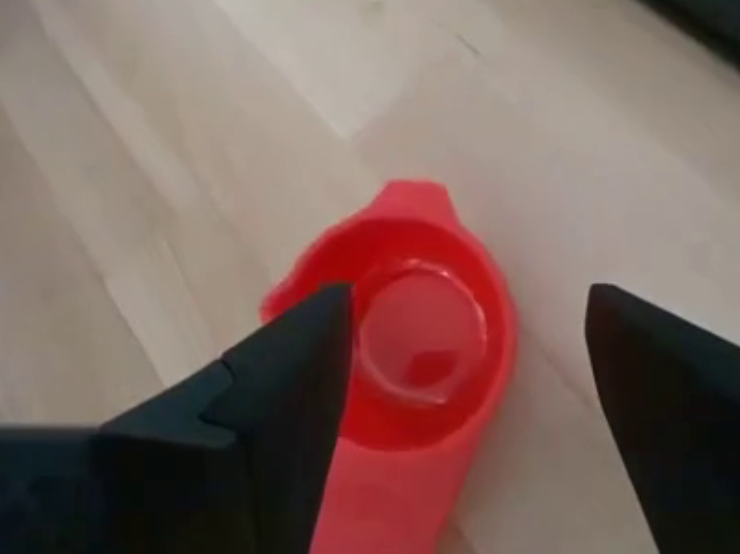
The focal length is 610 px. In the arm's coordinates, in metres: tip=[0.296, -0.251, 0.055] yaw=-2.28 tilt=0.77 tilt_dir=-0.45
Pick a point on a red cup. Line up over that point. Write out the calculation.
Red cup: pixel (433, 304)
Spot straight below the gripper: (499, 362)
Gap right in the picture: about -0.018 m
Gap up in the picture: about 0.016 m
Picture right, in the arm's axes = (cos(yaw), sin(yaw)) = (cos(-2.28), sin(-2.28)) = (-0.651, -0.759)
Picture up, in the arm's axes = (-sin(yaw), cos(yaw)) = (0.759, -0.651)
Move = gap right * picture right + gap up * picture up = -0.018 * (-0.651, -0.759) + 0.016 * (0.759, -0.651) = (0.024, 0.003) m
New position = tip + move = (0.296, -0.251) + (0.024, 0.003) = (0.320, -0.248) m
Distance to move = sqrt(0.024^2 + 0.003^2) = 0.024 m
Lined up before moving (within 0.02 m)? 0.024 >= 0.02, so no
